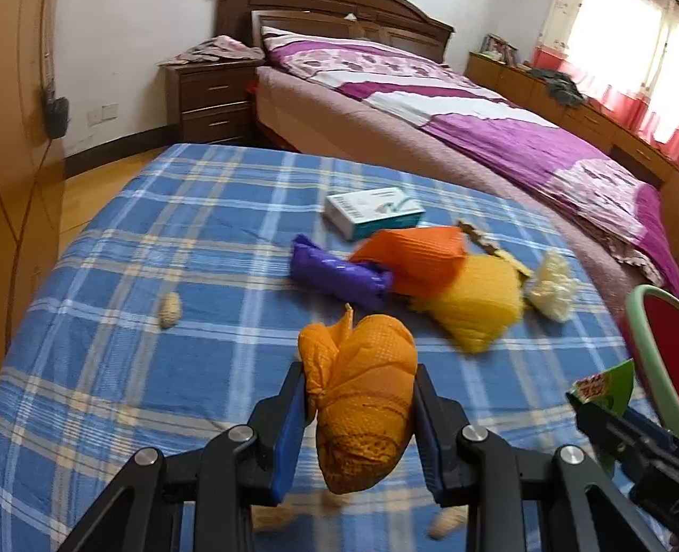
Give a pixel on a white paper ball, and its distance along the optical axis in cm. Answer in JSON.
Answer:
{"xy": [552, 281], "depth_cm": 25.0}

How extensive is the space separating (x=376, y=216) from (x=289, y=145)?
4.105 feet

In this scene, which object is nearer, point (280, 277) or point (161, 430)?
point (161, 430)

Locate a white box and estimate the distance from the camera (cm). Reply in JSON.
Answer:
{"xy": [372, 209], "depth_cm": 30.1}

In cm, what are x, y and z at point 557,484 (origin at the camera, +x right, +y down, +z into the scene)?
(5.1, 5.0, 5.3)

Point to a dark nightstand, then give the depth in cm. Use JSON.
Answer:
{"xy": [211, 100], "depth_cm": 135.2}

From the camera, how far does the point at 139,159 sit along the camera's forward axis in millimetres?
1504

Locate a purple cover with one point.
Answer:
(473, 111)

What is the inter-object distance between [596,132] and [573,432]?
3.105 meters

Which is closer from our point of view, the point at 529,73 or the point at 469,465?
the point at 469,465

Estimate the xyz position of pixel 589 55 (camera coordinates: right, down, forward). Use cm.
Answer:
(236.8, -221.5, 192.7)

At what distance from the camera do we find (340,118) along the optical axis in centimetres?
107.8

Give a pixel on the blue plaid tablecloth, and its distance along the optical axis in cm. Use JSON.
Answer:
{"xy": [152, 308], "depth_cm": 20.5}

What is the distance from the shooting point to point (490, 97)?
1.802m

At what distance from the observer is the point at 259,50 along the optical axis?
1.416m

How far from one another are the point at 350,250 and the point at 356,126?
2.938 feet

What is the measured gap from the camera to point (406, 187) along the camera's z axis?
39.4cm

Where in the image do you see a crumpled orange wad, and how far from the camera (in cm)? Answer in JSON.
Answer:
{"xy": [361, 415], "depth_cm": 9.2}

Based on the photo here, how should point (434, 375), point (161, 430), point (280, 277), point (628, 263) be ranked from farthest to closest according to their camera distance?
point (628, 263) → point (280, 277) → point (434, 375) → point (161, 430)

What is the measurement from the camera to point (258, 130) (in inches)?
63.24

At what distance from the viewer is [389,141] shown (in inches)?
37.32

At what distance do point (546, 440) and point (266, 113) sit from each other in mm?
1632

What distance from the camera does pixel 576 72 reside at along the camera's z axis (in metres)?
2.129
